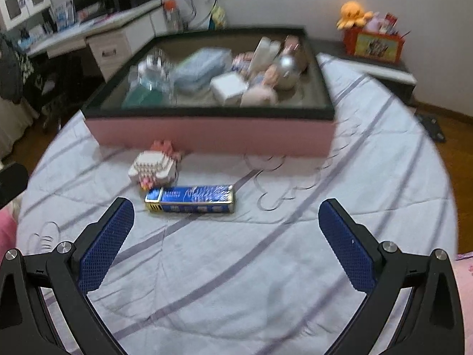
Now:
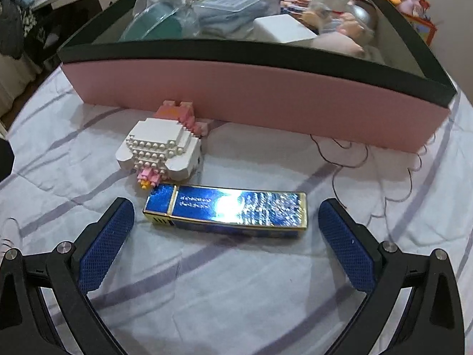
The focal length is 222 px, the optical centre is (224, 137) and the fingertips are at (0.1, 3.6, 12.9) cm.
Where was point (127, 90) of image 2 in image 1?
[130, 136]
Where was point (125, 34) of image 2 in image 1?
[126, 100]
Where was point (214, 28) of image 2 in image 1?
[184, 89]
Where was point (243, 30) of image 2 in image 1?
[204, 88]
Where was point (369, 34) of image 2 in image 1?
[293, 77]
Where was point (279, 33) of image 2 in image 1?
[225, 90]
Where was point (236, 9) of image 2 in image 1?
[197, 75]
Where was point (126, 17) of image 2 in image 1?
[124, 83]
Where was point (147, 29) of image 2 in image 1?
[140, 97]
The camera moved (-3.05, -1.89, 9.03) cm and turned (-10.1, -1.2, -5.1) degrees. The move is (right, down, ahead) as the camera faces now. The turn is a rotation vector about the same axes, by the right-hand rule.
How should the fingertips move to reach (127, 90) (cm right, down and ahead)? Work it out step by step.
In image 1: (130, 136)
Lens distortion: too large to triangulate
Depth: about 14.3 cm
Right of the camera: about -6.8 cm
Down from the camera: about -3.3 cm
Offset = (right, down, depth) - fingertips = (-6.8, -3.3, 14.3) - (0.1, 3.6, 12.9) = (-6.9, -6.9, 1.4) cm
Between the fingers? no
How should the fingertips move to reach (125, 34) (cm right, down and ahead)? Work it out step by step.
In image 1: (126, 100)
Lens distortion: too large to triangulate
Depth: about 14.1 cm
Right of the camera: about -7.4 cm
Down from the camera: about -7.7 cm
Offset = (right, down, depth) - fingertips = (-7.4, -7.7, 14.1) - (0.1, 3.6, 12.9) = (-7.5, -11.3, 1.2) cm
Between the fingers? no
